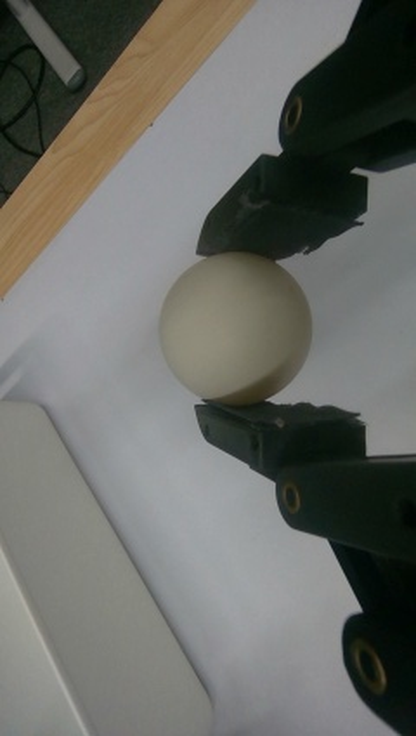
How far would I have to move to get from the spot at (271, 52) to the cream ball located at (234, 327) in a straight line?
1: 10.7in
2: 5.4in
1
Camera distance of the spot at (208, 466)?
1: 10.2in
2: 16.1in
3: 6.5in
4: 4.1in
1
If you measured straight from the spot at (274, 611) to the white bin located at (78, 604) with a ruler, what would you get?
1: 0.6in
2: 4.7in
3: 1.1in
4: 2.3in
2
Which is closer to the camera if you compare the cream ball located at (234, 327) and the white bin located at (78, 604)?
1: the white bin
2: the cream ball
2
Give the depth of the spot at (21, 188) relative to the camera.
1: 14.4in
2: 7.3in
1
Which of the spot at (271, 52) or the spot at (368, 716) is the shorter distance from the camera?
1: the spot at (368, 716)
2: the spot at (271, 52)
1
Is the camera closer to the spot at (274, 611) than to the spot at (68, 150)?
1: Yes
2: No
1
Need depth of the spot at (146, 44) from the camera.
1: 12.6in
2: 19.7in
1
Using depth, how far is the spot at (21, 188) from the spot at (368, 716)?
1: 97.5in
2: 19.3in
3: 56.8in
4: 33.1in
2
